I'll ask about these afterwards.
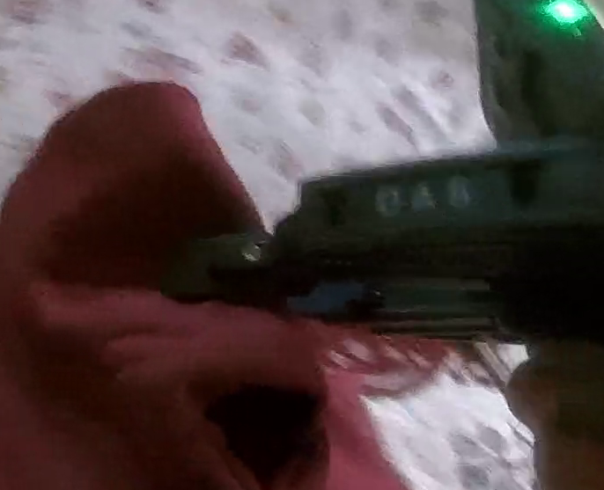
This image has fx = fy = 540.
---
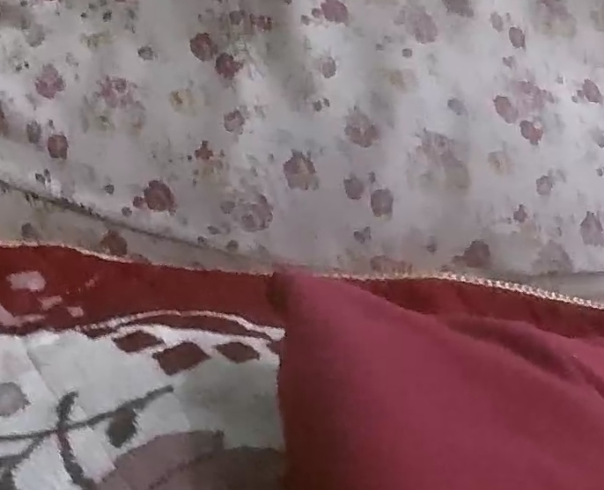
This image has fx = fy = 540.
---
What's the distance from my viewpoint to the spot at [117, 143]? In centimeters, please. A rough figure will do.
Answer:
42 centimetres.
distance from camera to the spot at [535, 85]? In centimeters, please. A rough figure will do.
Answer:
46 centimetres.
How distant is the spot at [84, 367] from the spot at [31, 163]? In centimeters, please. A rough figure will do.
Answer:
22 centimetres.
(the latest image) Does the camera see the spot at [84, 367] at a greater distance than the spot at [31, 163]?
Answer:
No.
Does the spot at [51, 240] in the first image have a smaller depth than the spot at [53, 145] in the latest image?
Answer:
Yes.
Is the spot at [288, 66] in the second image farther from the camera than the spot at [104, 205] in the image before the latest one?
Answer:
Yes.
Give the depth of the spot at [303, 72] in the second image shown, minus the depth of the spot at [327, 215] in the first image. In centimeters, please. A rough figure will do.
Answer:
33 centimetres.
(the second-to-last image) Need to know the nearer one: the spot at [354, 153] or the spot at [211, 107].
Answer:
The spot at [211, 107].
